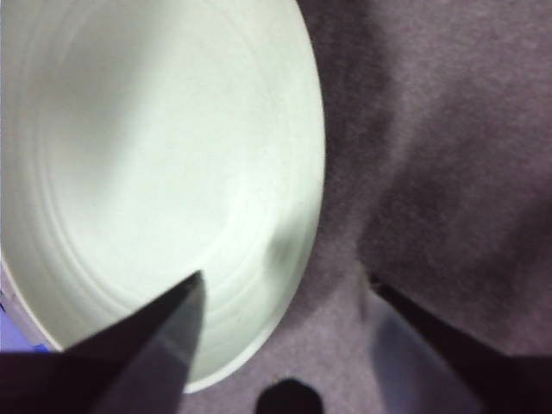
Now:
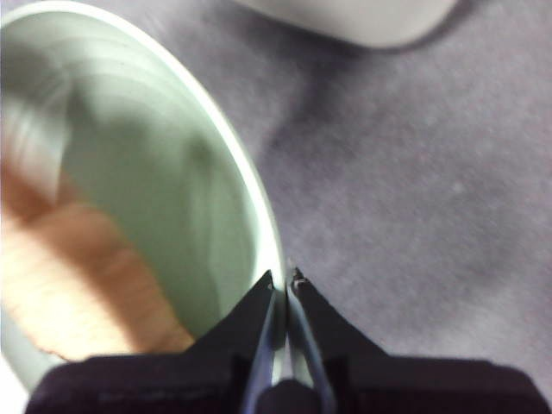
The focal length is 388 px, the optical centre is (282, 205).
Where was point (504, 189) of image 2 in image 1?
[466, 96]
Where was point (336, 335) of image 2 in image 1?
on the gripper
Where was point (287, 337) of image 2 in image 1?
on the gripper
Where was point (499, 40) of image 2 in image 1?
out of view
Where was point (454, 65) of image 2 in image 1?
out of view
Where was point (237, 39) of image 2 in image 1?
out of view
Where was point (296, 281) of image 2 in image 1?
on the gripper
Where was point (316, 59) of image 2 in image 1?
out of view
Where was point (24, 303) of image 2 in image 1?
out of view
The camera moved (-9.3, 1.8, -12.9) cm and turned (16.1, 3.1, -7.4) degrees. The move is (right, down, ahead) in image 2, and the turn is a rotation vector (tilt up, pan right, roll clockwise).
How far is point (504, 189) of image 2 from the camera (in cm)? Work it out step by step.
Same point in image 1: (466, 96)
Lens distortion: small
Corrected for the turn = (466, 96) rotated by (-16.1, -3.1, 7.4) degrees = (441, 230)
Disparity in x = 441 - 504 = -63 px
Pixels from centre = 441 - 282 = 159 px
Depth = (focal length * move right - pixels from centre * move ahead) / disparity = (388 * (-9.3) - 159 * (-12.9)) / (-63) = (-3608.4 - (-2051.1)) / (-63) = -1557.3 / (-63) = 24.7 cm
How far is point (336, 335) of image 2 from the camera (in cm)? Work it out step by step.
Same point in image 1: it moves with the camera, so can't triangulate
Depth ~ 8.9 cm
